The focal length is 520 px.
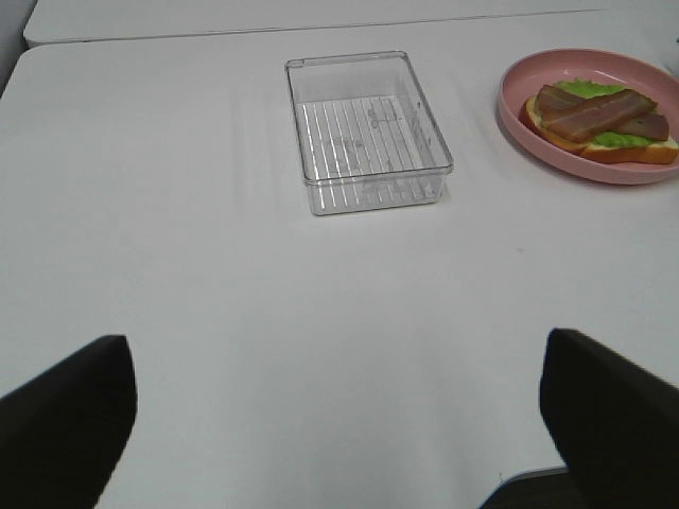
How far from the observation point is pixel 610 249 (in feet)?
1.503

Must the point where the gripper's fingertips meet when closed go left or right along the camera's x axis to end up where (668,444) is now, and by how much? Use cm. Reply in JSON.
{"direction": "right", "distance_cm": 5.0}

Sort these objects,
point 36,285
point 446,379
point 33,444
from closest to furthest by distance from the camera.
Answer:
point 33,444 < point 446,379 < point 36,285

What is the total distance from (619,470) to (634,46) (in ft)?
2.383

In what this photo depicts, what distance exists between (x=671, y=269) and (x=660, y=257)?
0.014m

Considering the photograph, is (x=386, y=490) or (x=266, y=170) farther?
(x=266, y=170)

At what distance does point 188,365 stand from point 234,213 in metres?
0.151

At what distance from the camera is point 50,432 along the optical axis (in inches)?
3.46

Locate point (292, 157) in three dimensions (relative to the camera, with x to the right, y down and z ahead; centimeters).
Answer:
(-4.6, -7.5, 53.3)

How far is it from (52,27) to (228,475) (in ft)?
2.073

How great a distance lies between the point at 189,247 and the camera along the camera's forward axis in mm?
455

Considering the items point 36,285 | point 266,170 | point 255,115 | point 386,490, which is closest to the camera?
point 386,490

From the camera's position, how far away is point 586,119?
0.512 m

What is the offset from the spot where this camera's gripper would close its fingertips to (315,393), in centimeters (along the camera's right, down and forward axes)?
(-1.5, 8.3, 24.9)

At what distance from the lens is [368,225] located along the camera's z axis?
474 mm

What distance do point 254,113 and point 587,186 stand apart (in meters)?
0.351

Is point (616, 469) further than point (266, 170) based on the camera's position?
No

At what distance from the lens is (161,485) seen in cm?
33.0

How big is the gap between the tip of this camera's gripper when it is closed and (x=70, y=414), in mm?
54

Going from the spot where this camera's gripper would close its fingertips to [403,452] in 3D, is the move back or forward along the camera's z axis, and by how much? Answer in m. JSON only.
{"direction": "forward", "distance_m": 0.224}

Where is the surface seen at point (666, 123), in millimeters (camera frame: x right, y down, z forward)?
(325, -106, 522)

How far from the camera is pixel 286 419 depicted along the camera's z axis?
358mm

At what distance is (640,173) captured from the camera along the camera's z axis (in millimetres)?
485

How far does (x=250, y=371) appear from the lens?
14.97 inches

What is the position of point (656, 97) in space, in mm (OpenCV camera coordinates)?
(351, -148, 583)

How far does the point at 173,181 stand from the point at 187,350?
185 millimetres

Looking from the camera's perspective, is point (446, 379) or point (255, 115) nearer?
point (446, 379)
